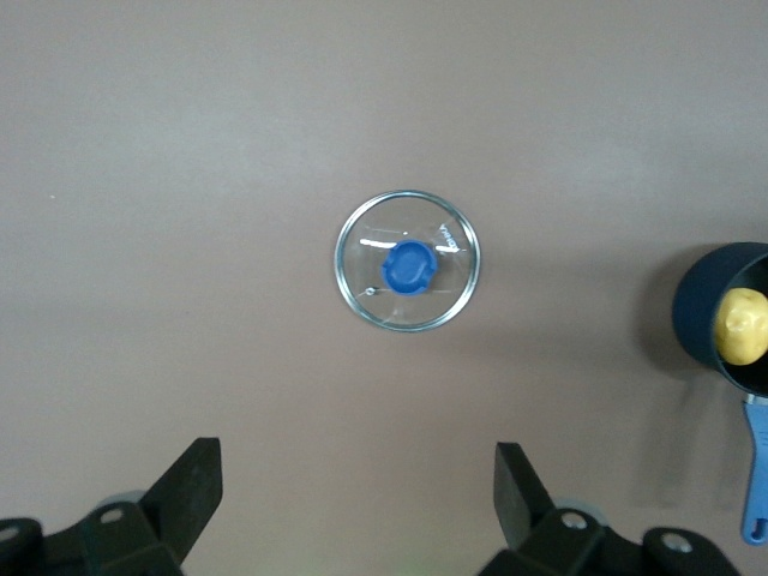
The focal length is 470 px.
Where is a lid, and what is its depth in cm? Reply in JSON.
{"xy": [408, 259], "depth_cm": 50.8}
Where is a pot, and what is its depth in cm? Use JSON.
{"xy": [702, 318], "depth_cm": 51.5}
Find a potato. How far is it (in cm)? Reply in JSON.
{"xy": [741, 325], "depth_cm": 51.1}
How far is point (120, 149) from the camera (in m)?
0.54
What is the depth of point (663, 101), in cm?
52.6
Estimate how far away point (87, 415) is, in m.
0.61
